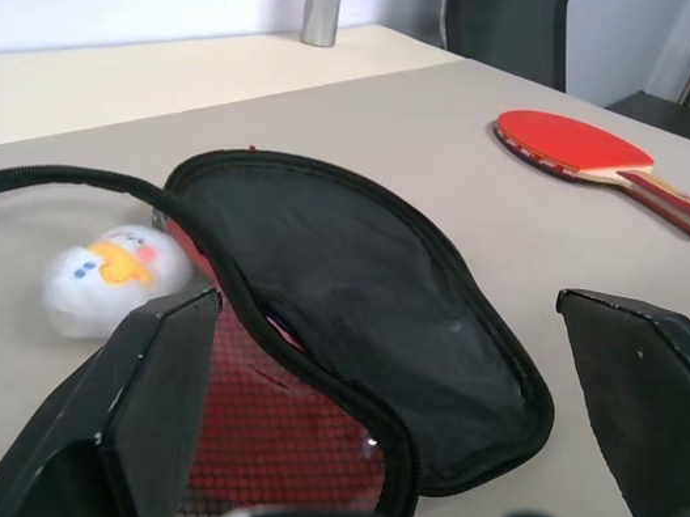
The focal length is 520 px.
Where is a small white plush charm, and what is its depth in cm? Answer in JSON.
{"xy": [94, 284], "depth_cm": 22.1}
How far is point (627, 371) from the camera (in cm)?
8.0
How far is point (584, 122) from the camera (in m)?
0.630
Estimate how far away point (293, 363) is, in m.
0.195
